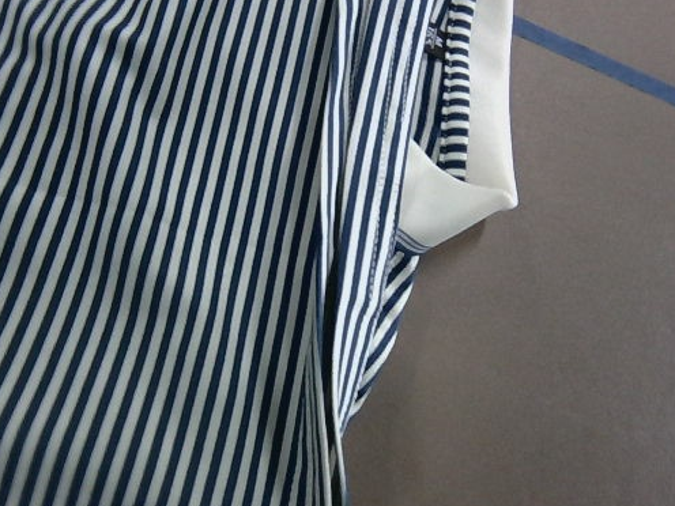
Q: How far apart, point to point, are pixel (x=369, y=347) and the collar at (x=481, y=132), in metres? Just the number.
A: 0.102
Q: How far apart, point to point, are pixel (x=588, y=90) and pixel (x=208, y=8), in metres? Just the number.
A: 0.171
Q: How far apart, point to point, are pixel (x=177, y=52) and pixel (x=316, y=15), in metres? Just the number.
A: 0.057
